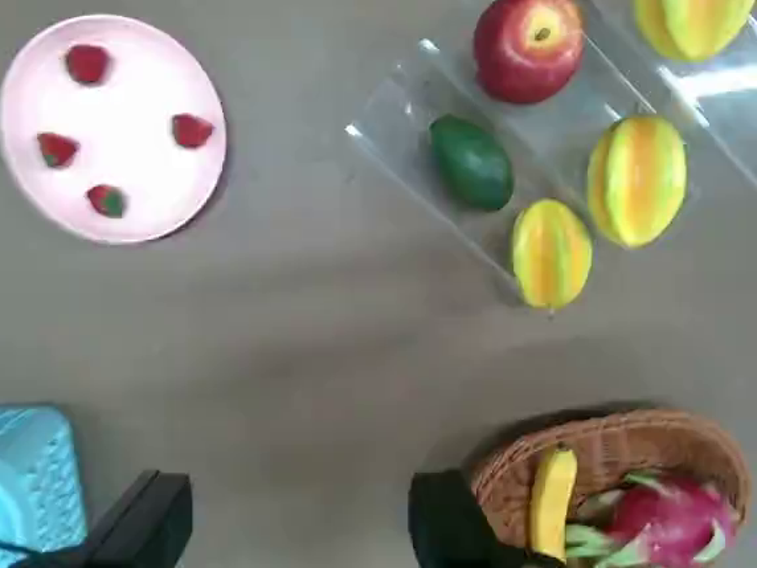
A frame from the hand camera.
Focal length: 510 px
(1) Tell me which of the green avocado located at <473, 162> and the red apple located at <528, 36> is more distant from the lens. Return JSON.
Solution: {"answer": "green avocado"}
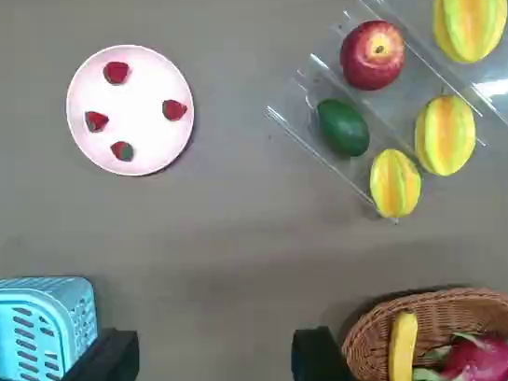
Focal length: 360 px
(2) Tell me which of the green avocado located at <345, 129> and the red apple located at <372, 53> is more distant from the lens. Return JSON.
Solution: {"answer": "green avocado"}
